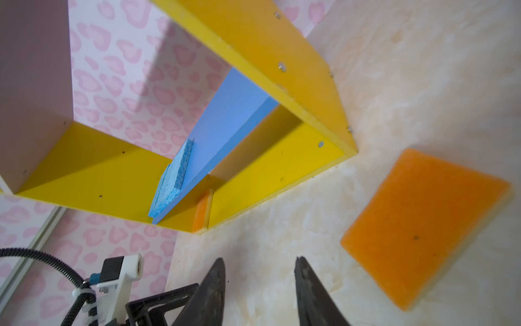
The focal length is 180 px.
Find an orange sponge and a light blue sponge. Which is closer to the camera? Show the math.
Orange sponge: pixel (433, 201), depth ≈ 14.9 cm
Light blue sponge: pixel (174, 179), depth ≈ 35.3 cm
Compare the depths: 14.9 < 35.3
Closer: orange sponge
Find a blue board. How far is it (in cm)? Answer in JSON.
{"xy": [241, 104], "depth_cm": 23.0}
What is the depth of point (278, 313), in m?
0.251
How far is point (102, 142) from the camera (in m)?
0.498
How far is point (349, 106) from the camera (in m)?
0.274
